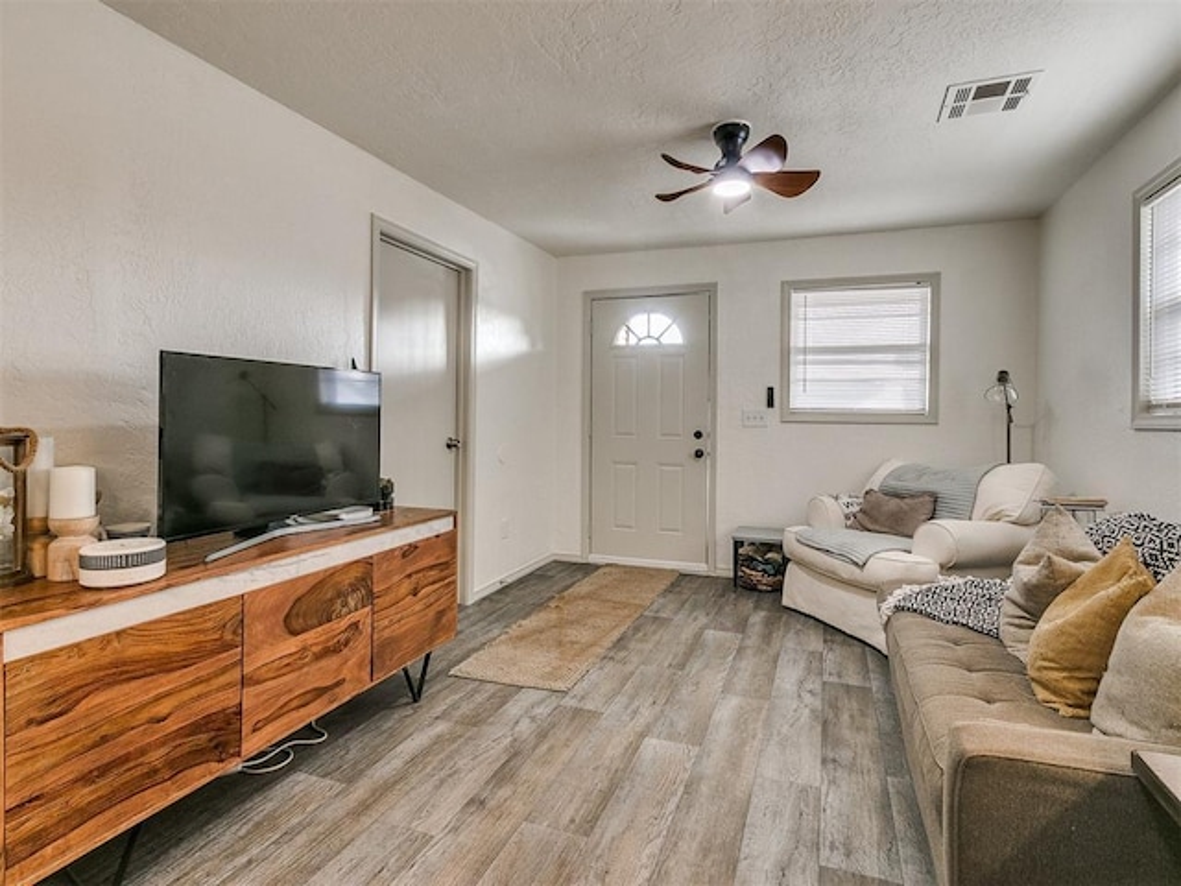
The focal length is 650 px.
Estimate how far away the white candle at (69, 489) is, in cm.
163.0
